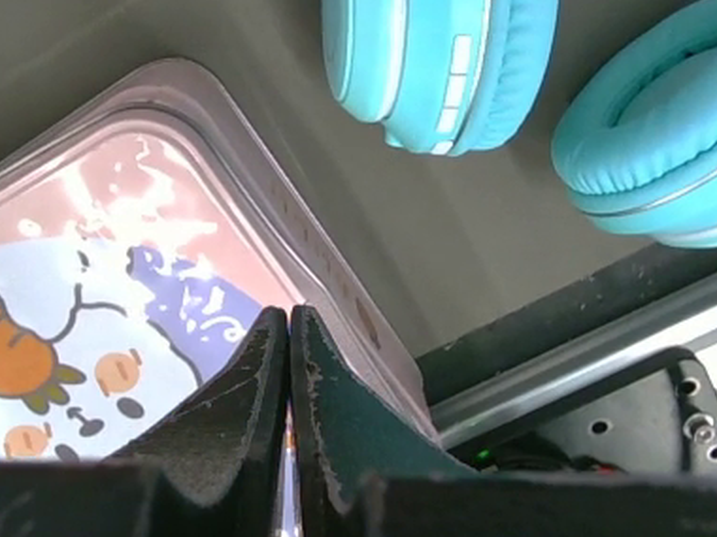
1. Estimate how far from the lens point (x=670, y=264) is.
0.320 m
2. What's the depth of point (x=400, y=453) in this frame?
0.080 m
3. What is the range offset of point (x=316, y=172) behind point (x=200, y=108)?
0.059 m
